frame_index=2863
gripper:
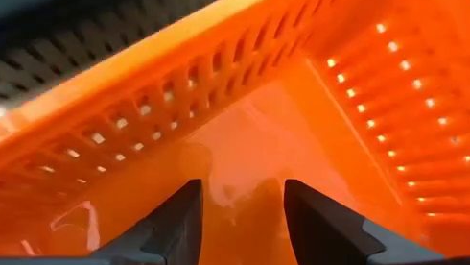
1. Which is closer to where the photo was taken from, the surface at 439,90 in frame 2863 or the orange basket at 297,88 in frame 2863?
surface at 439,90 in frame 2863
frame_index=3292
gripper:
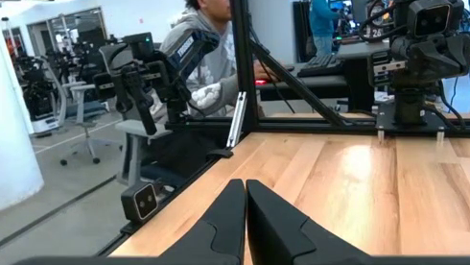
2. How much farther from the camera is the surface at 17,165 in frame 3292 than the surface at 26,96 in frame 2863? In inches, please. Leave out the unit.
84.5
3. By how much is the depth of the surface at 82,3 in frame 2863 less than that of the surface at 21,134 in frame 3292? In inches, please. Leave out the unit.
88.2
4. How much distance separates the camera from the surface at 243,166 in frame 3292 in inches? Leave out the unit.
24.4
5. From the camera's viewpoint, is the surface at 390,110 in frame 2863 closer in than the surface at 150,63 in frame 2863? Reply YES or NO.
NO.
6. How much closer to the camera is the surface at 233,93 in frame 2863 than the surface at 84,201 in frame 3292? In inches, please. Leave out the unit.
83.4
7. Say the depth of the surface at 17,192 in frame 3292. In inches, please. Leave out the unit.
89.6
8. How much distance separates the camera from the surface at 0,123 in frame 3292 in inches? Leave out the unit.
84.2
